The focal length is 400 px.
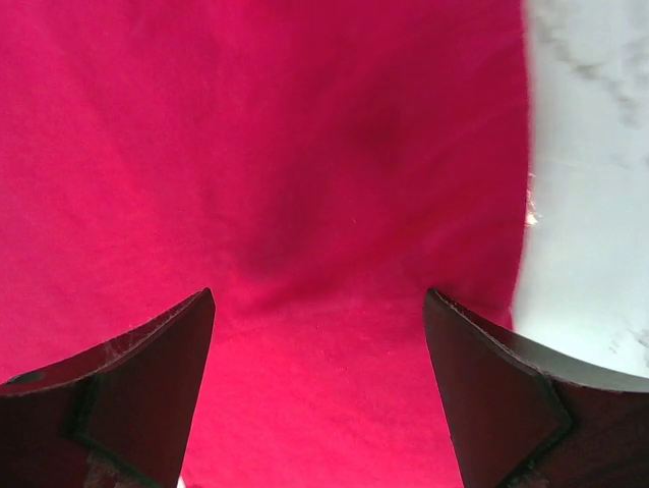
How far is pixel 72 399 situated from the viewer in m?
0.065

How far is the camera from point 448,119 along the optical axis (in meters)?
0.123

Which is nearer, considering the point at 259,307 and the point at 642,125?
the point at 642,125

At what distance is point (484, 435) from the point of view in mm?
94

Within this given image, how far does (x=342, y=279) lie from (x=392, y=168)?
0.048 metres

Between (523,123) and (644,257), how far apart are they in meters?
0.060

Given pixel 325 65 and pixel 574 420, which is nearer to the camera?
pixel 574 420

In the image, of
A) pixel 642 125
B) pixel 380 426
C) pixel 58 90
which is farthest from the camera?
pixel 380 426

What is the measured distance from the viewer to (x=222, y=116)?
13.8 centimetres

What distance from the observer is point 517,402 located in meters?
0.078

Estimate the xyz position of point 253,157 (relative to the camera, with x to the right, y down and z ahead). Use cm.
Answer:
(-2.5, -3.1, 14.2)

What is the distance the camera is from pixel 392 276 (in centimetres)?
15.2

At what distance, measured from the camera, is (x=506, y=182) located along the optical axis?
0.128 m

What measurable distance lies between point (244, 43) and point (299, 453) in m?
0.199

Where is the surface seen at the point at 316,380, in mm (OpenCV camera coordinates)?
(-4, 64, 185)

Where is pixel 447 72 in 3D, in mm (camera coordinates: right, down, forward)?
(36, -51, 118)

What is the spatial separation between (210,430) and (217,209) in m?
0.139

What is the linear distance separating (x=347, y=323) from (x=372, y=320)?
0.011 metres

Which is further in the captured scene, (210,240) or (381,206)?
(210,240)

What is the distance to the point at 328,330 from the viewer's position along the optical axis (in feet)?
0.554

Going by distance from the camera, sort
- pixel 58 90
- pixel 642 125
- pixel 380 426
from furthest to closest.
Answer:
1. pixel 380 426
2. pixel 58 90
3. pixel 642 125

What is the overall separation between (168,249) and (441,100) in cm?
12.3

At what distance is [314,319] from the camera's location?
0.550 feet
